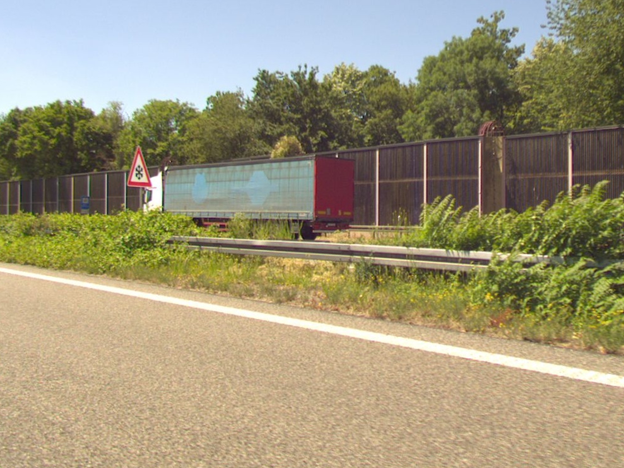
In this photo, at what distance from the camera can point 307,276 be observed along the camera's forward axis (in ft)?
38.7

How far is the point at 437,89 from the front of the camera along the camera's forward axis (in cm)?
5353

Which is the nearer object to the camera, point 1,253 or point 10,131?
point 1,253

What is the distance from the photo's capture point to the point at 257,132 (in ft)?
158

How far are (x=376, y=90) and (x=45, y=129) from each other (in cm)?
3671

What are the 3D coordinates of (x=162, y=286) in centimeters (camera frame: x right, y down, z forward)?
(-272, 93, 1217)

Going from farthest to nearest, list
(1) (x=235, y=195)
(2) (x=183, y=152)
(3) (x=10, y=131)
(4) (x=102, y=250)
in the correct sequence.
(3) (x=10, y=131) → (2) (x=183, y=152) → (1) (x=235, y=195) → (4) (x=102, y=250)

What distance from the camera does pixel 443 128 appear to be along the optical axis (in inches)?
2025

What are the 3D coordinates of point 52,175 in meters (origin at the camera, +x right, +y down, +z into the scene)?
(-30.11, -6.82, 77.95)

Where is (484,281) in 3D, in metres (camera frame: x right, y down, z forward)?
(2.30, 0.62, 8.21)

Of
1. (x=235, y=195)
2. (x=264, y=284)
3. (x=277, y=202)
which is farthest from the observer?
(x=235, y=195)

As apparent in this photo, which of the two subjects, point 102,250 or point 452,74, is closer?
point 102,250

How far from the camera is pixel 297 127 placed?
4756cm

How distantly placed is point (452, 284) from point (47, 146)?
235 feet

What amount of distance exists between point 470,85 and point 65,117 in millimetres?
46036

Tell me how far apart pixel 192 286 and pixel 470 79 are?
4419 cm

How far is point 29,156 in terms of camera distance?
3056 inches

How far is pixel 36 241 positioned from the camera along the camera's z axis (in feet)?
60.3

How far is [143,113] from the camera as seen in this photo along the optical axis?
210ft

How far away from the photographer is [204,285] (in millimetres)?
11342

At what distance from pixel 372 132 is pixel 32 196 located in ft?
137

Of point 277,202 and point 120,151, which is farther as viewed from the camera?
point 120,151

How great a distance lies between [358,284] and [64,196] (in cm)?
6753
